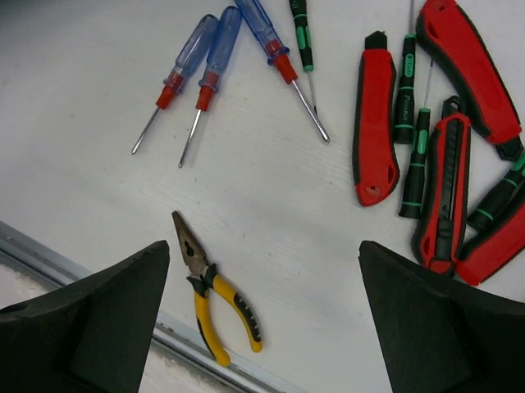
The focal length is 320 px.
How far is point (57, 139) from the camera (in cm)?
35.2
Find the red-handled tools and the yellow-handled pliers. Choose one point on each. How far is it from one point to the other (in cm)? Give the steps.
Red-handled tools: pixel (375, 123), depth ≈ 28.1 cm
Yellow-handled pliers: pixel (202, 313), depth ≈ 31.8 cm
Offset across the image ≈ 24.0 cm
Depth offset = 31.8 - 28.1 = 3.7 cm
Total distance = √(offset across the image² + depth offset²) = √(24.0² + 3.7²) = 24.3 cm
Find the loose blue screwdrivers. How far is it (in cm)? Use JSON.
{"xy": [209, 49], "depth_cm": 31.6}
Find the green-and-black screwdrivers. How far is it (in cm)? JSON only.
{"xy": [417, 164], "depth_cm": 28.2}
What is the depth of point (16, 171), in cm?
36.1
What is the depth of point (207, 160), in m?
0.326
